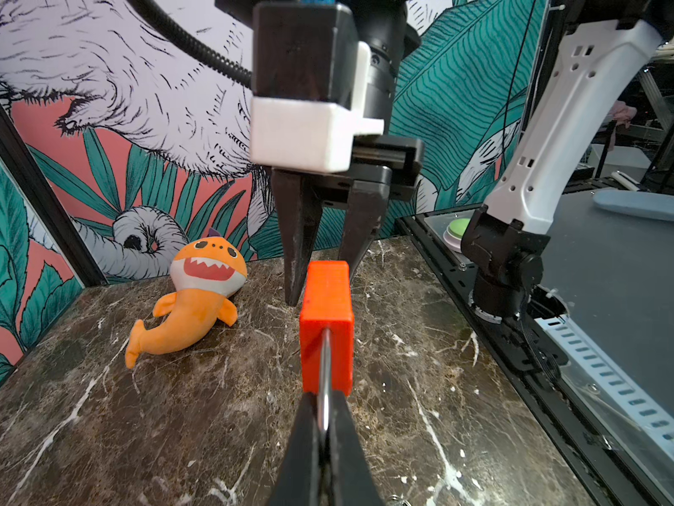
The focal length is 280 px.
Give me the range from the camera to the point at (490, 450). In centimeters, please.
31 cm
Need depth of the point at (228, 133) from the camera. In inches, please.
21 in
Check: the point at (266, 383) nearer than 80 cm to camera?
yep
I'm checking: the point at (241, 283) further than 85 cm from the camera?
nope
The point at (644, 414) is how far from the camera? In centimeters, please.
32 cm
